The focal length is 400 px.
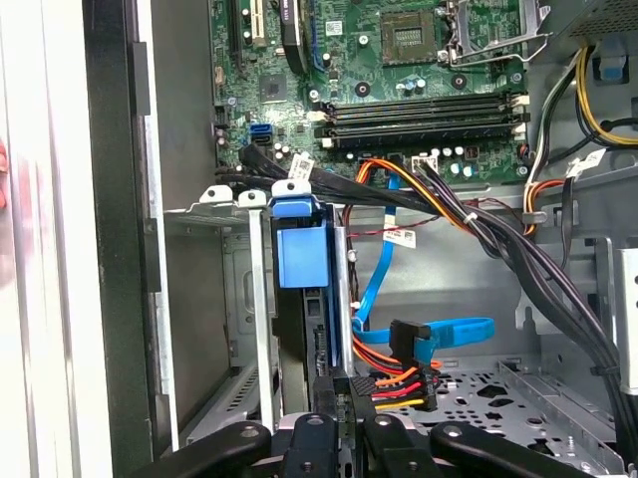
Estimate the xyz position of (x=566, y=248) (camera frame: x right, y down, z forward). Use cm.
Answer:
(15.0, 0.3, 23.5)

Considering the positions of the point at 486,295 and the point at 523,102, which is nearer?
the point at 523,102

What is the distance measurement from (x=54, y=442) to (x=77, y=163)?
0.251 meters

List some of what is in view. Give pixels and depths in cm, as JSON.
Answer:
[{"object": "disk", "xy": [299, 254], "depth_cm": 17.5}]

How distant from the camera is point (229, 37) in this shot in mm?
314

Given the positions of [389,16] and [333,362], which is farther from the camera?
[389,16]

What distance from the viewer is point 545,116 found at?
297mm

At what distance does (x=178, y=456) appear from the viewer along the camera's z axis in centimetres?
9.5

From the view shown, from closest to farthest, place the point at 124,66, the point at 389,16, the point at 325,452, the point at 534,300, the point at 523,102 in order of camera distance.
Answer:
the point at 325,452 → the point at 124,66 → the point at 534,300 → the point at 523,102 → the point at 389,16

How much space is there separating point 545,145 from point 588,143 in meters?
0.040

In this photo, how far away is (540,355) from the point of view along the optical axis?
0.314 m

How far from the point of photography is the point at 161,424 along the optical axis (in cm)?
17.2

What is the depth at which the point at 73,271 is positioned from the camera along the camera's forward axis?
34.9 centimetres

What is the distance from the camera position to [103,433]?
0.349 m

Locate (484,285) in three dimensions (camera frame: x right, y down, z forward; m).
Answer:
(0.138, 0.034, 0.322)

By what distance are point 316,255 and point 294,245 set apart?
0.011m

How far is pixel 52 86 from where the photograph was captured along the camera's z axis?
0.351 metres

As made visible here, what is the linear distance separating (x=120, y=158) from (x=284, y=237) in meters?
0.076
